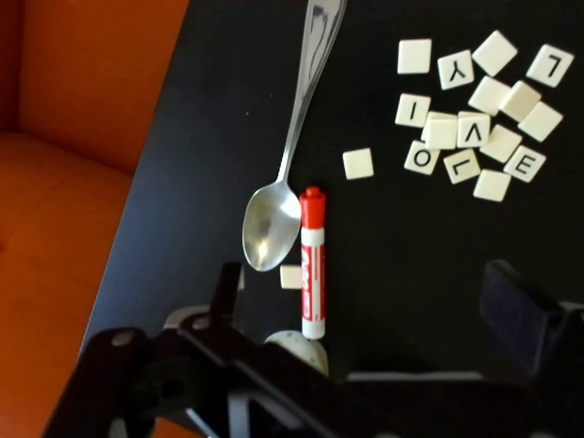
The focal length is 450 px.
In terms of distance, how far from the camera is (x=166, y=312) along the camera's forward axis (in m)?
0.384

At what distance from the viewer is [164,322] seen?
0.388 meters

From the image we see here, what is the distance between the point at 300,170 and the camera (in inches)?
12.48

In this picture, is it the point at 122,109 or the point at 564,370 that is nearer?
the point at 564,370

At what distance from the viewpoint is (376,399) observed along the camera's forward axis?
0.288 ft

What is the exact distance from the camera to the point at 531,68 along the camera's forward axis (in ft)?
0.889

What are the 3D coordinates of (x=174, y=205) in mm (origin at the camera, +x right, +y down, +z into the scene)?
(-92, -10, 345)

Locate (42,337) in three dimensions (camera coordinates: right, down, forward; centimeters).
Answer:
(-32.0, 15.3, 56.5)

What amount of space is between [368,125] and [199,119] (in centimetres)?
11.9

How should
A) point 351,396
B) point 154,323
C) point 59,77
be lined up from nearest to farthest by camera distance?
point 351,396 → point 154,323 → point 59,77

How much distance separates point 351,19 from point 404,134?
80mm

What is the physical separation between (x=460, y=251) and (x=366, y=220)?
0.229 feet

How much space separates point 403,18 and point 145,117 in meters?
0.588

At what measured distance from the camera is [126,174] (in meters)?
0.806

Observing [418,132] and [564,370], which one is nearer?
[564,370]

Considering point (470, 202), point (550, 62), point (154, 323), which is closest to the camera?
point (550, 62)

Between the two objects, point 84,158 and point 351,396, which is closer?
point 351,396

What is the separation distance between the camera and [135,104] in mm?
759

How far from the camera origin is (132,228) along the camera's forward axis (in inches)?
14.14

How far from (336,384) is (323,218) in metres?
0.234

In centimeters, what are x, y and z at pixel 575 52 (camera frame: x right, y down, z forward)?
(16.5, -9.7, 26.5)

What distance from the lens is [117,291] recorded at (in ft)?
1.263
